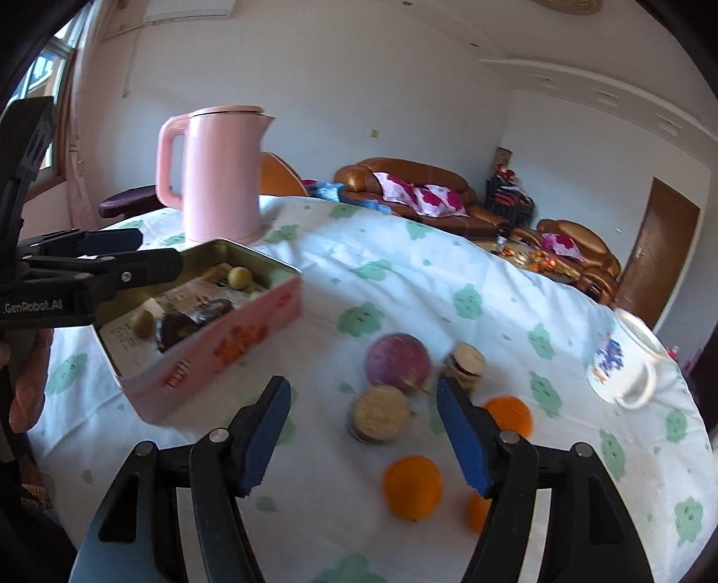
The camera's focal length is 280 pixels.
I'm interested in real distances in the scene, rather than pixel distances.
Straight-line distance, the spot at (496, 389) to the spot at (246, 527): 9.3 inches.
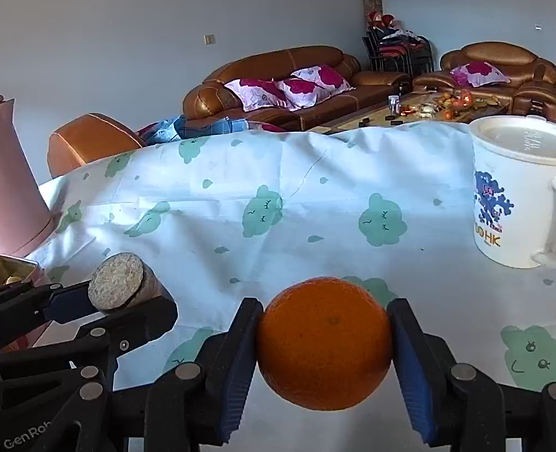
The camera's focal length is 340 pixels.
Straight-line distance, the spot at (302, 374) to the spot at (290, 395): 0.4 inches.
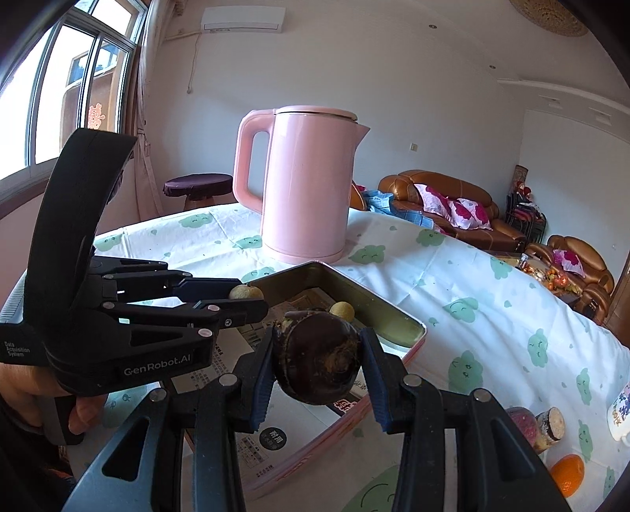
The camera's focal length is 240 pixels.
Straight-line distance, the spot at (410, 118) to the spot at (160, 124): 106.4 inches.
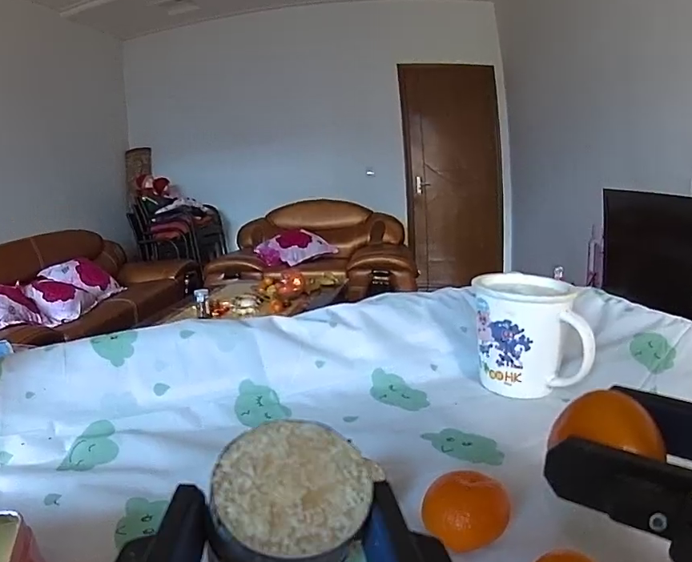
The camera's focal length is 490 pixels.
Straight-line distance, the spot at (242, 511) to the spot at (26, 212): 143.7 inches.
